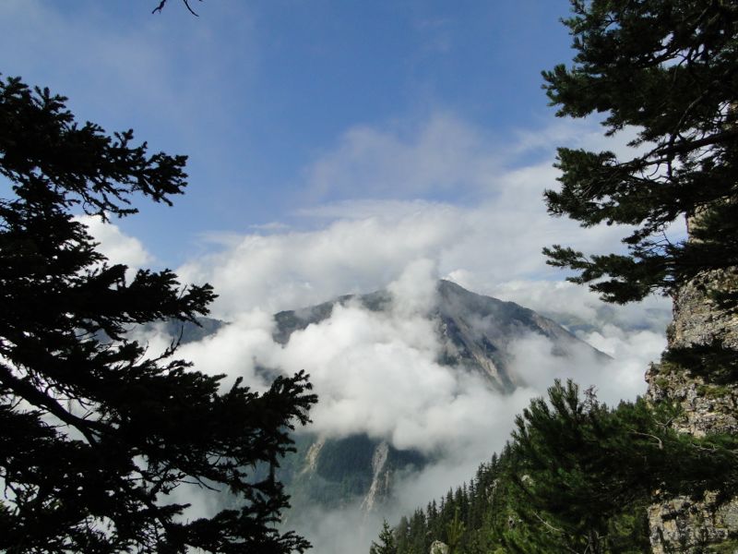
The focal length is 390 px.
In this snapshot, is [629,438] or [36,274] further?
[629,438]

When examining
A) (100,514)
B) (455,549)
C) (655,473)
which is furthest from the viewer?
(455,549)

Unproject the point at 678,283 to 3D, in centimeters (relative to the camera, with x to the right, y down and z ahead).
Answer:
(643, 12, 809)

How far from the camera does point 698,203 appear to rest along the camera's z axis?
24.6 ft

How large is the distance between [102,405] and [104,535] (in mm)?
1461

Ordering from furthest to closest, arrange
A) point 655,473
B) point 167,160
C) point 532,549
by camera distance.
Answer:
point 532,549 > point 655,473 > point 167,160

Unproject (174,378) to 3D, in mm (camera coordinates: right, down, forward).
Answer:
(-2447, 1273, 4910)

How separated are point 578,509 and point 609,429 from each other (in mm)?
2002

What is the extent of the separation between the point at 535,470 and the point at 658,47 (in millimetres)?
12450

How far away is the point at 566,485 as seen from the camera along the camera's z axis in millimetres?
8586

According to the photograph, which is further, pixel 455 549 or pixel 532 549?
pixel 455 549

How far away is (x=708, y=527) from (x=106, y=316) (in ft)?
64.8

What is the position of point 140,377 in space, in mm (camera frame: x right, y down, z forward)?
(-2873, 1259, 4902)

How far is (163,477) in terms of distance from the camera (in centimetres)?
489

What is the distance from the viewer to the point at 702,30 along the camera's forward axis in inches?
262

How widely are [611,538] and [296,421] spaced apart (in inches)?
728

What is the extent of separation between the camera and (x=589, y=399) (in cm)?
1352

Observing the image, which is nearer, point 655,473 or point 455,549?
point 655,473

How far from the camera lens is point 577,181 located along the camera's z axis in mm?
8117

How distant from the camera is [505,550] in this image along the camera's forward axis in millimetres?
18234

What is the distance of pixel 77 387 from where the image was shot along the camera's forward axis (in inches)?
187

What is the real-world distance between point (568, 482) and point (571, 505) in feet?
1.50

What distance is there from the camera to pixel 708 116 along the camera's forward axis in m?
7.26
